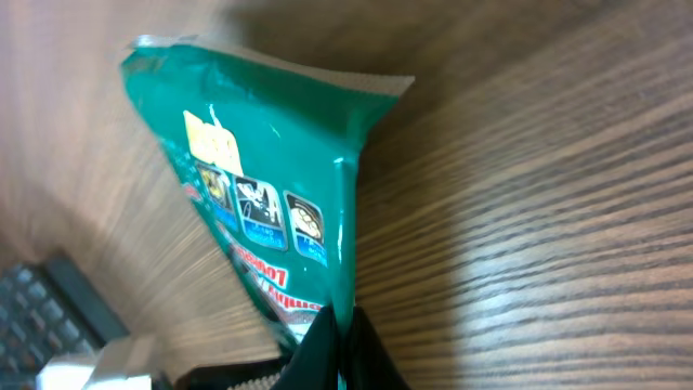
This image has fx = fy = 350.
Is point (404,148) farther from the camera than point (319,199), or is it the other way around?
point (404,148)
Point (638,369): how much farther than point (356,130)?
4.0 cm
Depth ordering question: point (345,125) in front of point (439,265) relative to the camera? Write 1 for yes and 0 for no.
1
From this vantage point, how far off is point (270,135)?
9.5 cm
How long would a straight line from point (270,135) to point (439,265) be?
9.7 cm
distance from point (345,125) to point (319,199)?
2.1 cm
